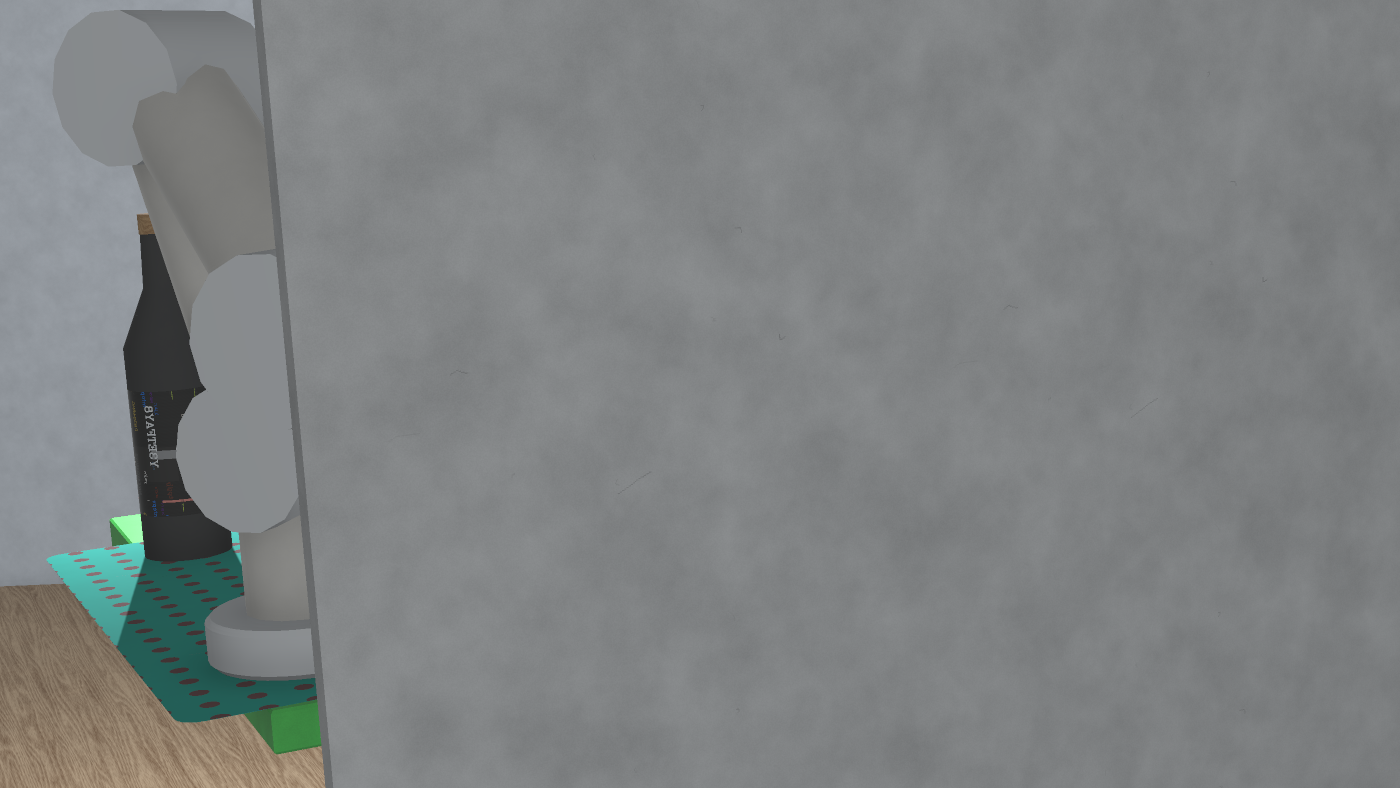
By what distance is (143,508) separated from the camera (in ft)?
5.710

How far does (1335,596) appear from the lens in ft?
4.506

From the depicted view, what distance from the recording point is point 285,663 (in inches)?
53.12

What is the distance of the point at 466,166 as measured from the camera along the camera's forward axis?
108.0 cm

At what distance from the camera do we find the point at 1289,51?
1302 mm

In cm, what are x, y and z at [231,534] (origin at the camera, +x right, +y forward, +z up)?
(-43.1, 183.0, -12.9)

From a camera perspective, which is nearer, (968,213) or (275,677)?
(968,213)

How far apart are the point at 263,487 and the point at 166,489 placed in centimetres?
42.0

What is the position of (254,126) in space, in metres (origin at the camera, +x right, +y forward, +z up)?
(-0.293, 1.306, 0.176)

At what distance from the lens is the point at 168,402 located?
67.42 inches

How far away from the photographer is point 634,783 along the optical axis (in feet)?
3.828

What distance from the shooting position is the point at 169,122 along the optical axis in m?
1.302

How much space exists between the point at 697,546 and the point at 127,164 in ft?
1.602

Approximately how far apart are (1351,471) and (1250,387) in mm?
110

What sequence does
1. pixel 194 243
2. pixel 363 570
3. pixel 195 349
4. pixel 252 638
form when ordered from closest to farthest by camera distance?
pixel 363 570, pixel 195 349, pixel 194 243, pixel 252 638

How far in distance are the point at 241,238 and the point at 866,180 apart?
0.382m
